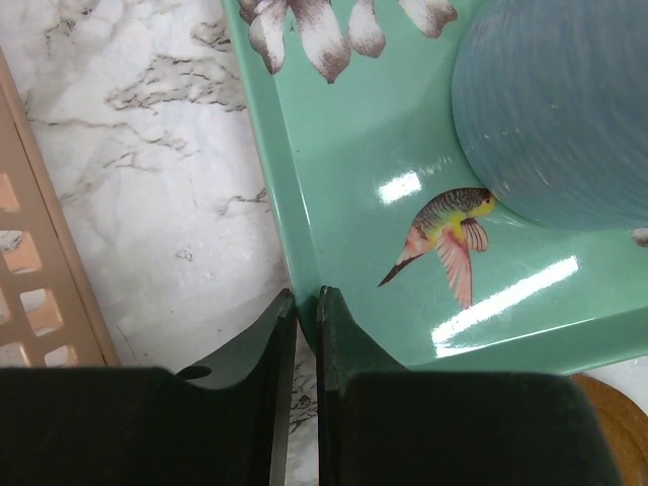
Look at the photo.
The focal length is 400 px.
the tan coaster at column 624, row 420 left-right relation to gripper: Right.
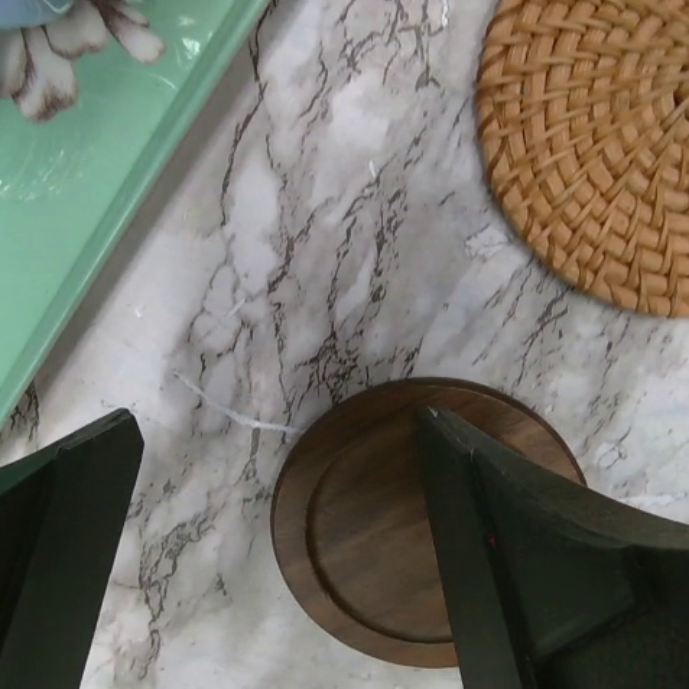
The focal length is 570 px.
the woven coaster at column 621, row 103 left-right relation to gripper: Right.
